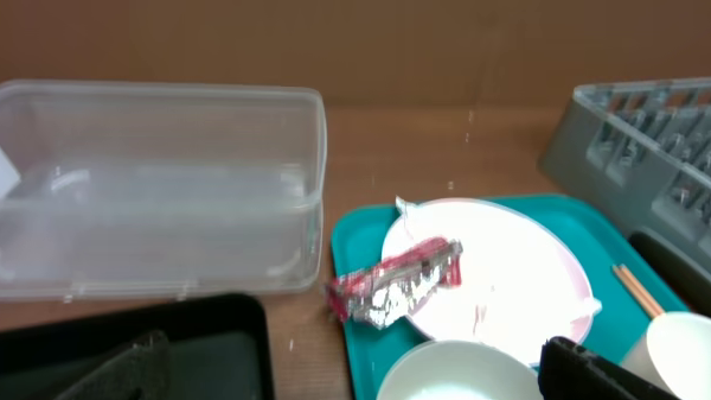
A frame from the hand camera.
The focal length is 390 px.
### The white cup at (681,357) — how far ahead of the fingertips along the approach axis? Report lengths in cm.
approx. 9.5cm

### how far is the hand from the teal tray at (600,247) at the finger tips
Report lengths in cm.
approx. 40.6cm

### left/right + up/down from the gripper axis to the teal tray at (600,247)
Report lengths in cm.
right 25.9cm, down 13.8cm

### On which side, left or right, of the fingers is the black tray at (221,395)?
left

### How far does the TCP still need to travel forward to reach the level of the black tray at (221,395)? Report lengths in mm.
approx. 114mm

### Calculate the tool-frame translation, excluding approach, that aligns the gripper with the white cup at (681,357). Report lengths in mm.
right 193mm, down 103mm

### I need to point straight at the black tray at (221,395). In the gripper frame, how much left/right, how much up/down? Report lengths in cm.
left 9.5cm, down 15.9cm

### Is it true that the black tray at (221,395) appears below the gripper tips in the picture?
yes

